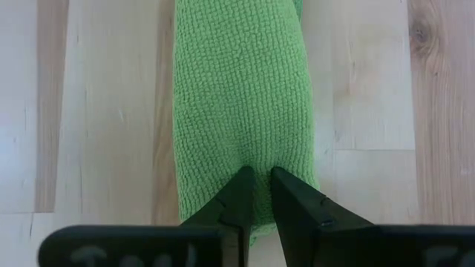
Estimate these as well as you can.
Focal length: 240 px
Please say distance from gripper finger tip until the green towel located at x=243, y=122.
0.026 m
